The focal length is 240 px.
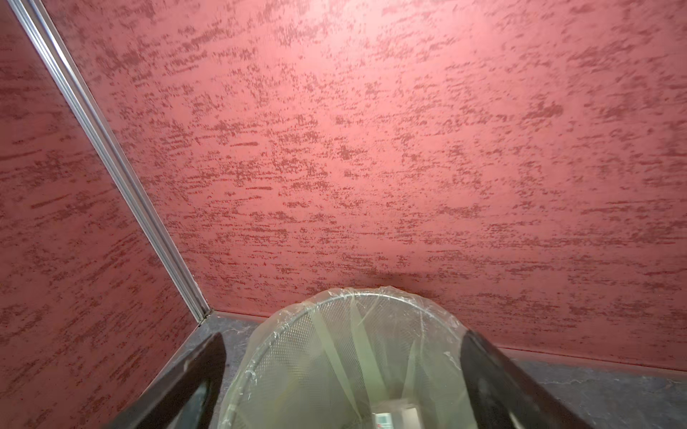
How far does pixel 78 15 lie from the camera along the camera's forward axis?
43.8 cm

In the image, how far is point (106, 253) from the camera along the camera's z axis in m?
0.562

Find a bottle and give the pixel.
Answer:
(390, 417)

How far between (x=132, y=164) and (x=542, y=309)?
941mm

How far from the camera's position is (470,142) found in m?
0.360

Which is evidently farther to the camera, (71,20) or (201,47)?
(71,20)

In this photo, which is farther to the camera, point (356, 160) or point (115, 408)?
point (115, 408)

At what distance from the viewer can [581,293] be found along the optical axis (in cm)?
42.9

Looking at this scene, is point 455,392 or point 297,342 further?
point 297,342

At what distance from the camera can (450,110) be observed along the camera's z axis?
0.346 m

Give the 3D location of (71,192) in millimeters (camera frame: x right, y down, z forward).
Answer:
(-564, -30, 506)

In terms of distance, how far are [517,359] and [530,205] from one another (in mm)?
324

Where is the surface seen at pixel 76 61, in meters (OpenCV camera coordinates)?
(-0.532, -0.278, 0.486)

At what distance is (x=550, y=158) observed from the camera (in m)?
0.344

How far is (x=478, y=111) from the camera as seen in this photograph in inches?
13.32

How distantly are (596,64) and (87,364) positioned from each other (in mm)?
1009

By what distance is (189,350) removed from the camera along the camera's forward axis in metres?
0.656

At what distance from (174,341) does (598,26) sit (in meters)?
1.056

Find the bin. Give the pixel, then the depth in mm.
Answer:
(297,353), 332 mm
